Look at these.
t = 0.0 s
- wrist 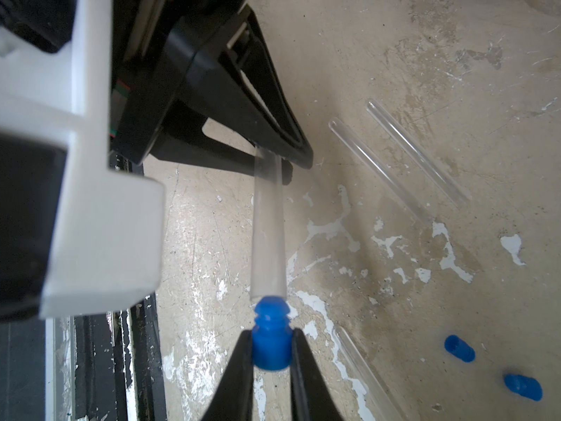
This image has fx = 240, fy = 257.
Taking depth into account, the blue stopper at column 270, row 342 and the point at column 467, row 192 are 287 mm apart.
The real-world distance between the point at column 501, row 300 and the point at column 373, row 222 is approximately 140 mm.
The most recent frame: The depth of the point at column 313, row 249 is 257 mm.
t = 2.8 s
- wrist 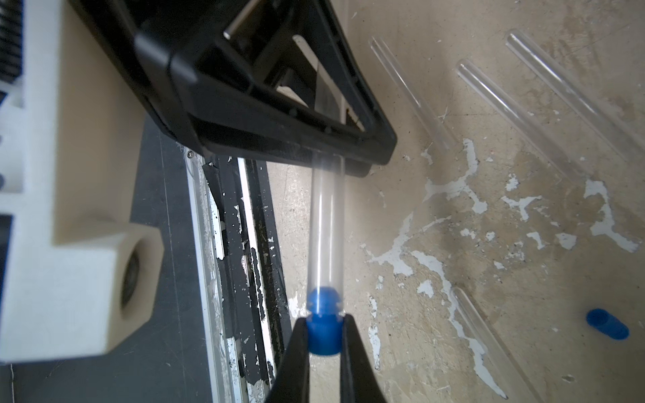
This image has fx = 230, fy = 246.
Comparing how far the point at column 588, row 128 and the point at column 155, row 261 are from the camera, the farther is the point at column 588, row 128.
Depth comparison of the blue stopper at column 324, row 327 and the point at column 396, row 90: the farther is the point at column 396, row 90.
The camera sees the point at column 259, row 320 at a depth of 273 mm.
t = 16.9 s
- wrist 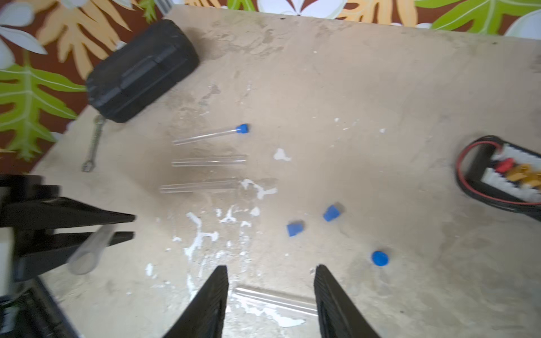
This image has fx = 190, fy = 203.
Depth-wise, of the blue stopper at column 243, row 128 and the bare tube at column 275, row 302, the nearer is the bare tube.
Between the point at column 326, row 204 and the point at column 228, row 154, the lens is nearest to the point at column 326, row 204.
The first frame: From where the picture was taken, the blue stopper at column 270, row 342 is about 84 mm away.
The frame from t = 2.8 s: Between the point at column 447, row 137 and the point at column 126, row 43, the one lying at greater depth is the point at column 447, row 137.
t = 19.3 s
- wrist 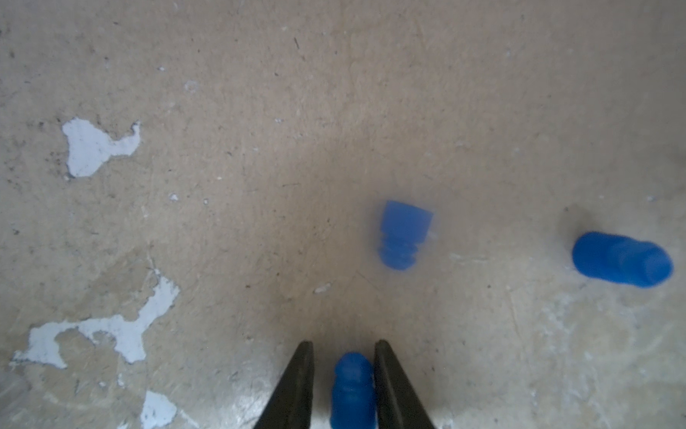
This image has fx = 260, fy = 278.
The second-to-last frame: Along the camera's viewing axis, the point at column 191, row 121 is 402 mm out.
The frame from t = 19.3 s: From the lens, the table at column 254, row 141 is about 97 mm away.
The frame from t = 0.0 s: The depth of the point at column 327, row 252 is 257 mm.
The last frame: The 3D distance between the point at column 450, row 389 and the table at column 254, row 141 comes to 115 mm.
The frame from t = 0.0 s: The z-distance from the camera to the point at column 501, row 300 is 247 mm.
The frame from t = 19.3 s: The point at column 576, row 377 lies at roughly 98 mm from the camera.
